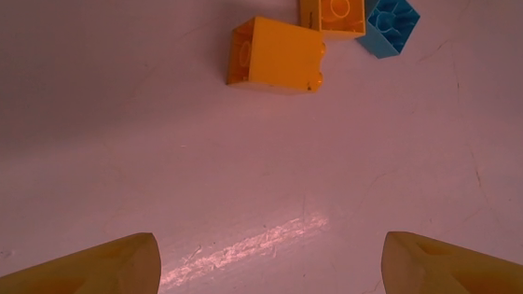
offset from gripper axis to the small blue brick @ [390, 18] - 0.08 meters to the right, then 0.03 meters up.
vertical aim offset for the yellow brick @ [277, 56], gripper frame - 0.02 meters up.
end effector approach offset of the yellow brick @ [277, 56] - 0.10 meters.
